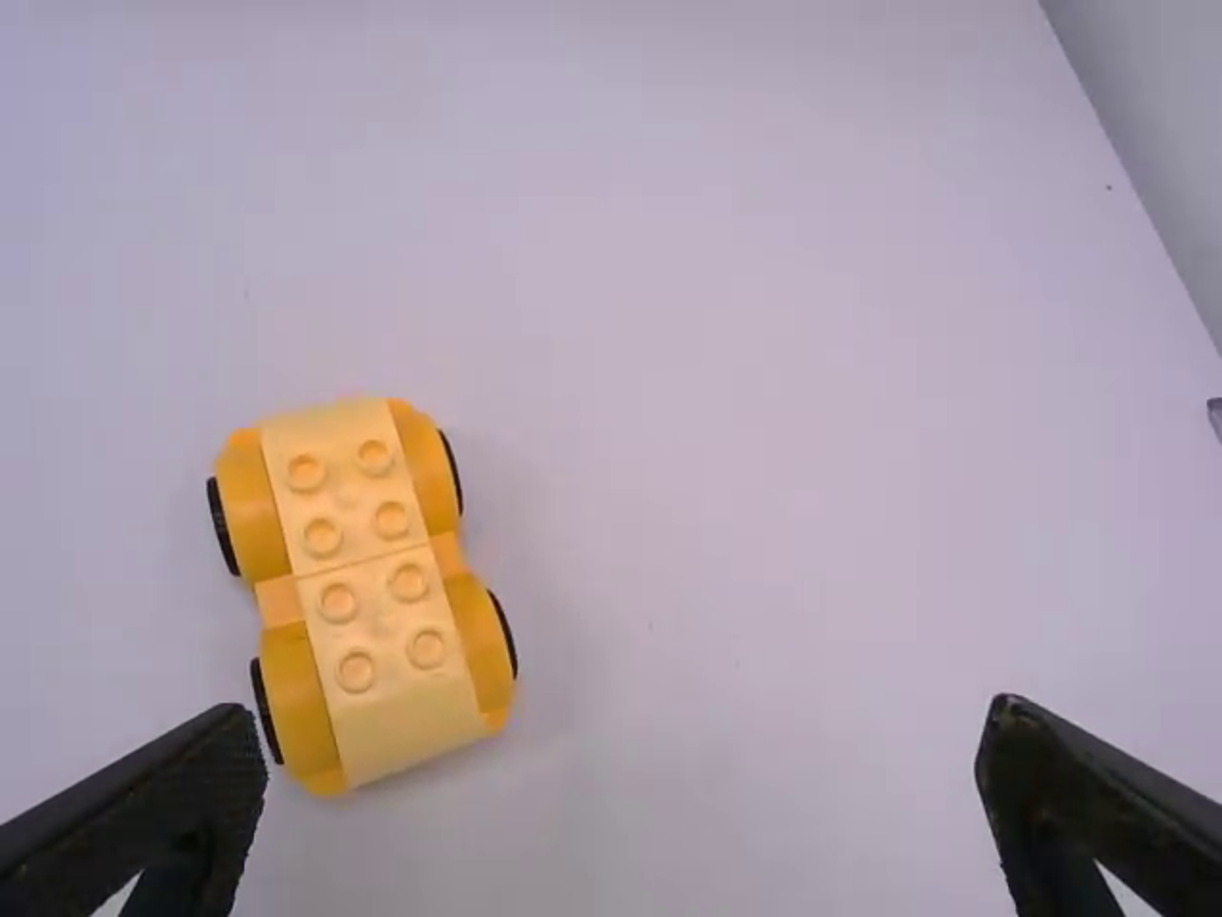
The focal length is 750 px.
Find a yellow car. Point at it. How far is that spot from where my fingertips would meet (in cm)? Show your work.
Where the fingertips would meet: pixel (618, 742), depth ≈ 9.5 cm
Yellow car: pixel (373, 593), depth ≈ 17.2 cm
Ahead = object depth - fingertip depth = 17.2 - 9.5 = 7.7 cm
Right of the fingertips ≈ -5.6 cm
Down from the fingertips ≈ -0.6 cm
Total distance = sqrt(ahead^2 + right^2 + down^2) = sqrt(7.7^2 + (-5.6)^2 + (-0.6)^2) = 9.5 cm
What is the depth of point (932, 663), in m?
0.256
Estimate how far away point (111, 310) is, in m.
0.215
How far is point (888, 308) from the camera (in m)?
0.309
